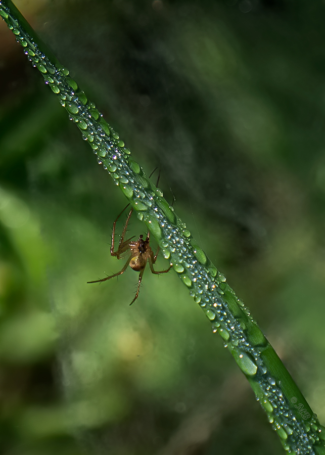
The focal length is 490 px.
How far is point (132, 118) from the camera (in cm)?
5.6
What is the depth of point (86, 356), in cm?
5.5
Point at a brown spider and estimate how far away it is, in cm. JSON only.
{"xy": [135, 255], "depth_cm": 5.7}
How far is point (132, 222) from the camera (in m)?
0.057
